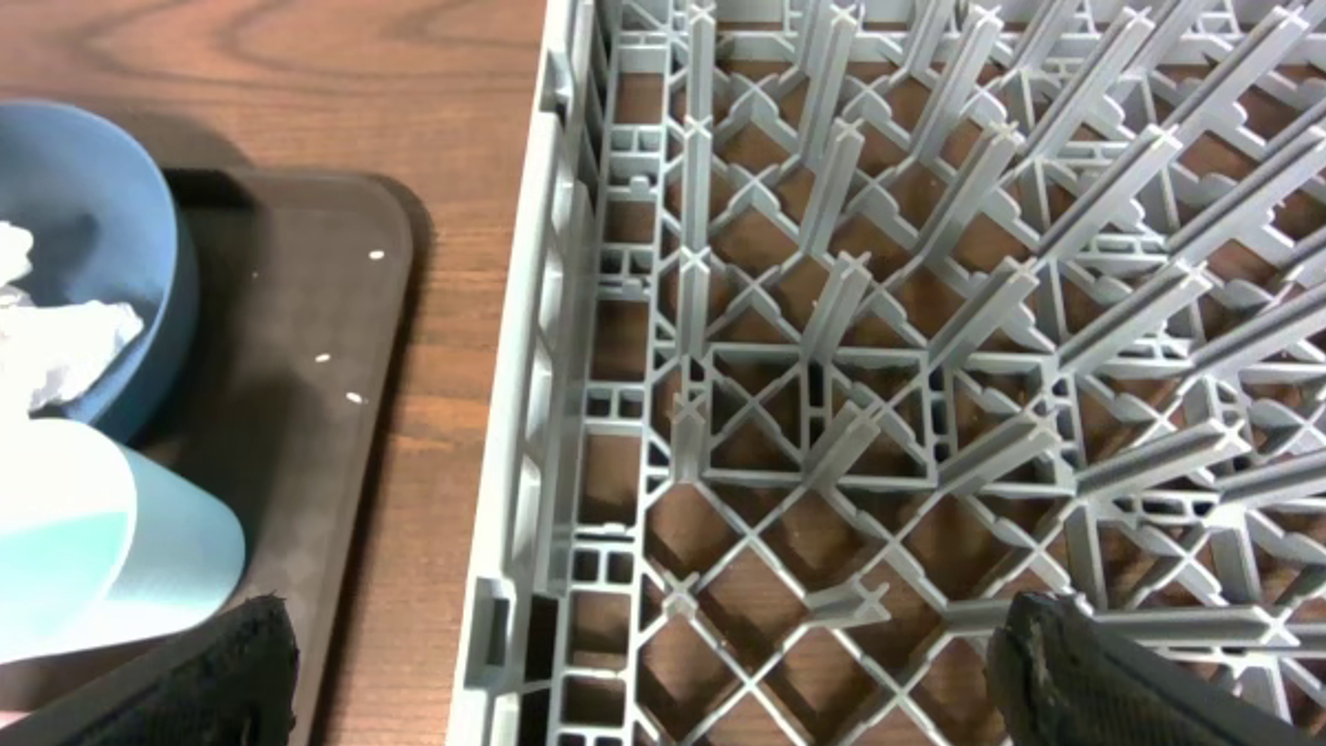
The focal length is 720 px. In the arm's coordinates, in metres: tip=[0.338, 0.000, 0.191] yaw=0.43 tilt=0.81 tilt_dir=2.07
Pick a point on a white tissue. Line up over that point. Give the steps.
White tissue: at (25, 354)
Going straight down, the gripper lands at: (667, 669)
Error right in the image ≈ -0.267 m
Error up in the image ≈ 0.119 m
Image right, in the arm's axes = (cos(yaw), sin(yaw)) = (cos(0.43), sin(0.43)) = (0.909, 0.417)
Image up, in the arm's axes = (-sin(yaw), cos(yaw)) = (-0.417, 0.909)
Move = error right · image right + error up · image up = -0.267 · (0.909, 0.417) + 0.119 · (-0.417, 0.909) = (-0.292, -0.003) m
Goal = tip + move = (0.338, 0.000) + (-0.292, -0.003) = (0.046, -0.003) m
Distance to move = √((-0.292)² + (-0.003)²) = 0.292 m
Lined up before the move (within 0.02 m)? 0.292 ≥ 0.02, so no
